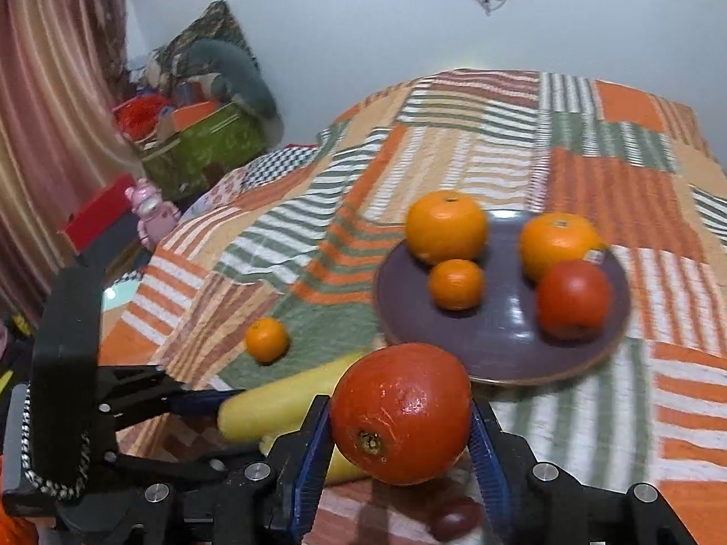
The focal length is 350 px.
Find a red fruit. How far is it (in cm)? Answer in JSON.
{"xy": [400, 409], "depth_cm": 9.5}
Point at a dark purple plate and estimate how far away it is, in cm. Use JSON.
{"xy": [499, 343], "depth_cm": 21.8}
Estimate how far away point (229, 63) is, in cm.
104.4
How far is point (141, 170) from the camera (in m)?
1.197
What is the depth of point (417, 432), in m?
0.093
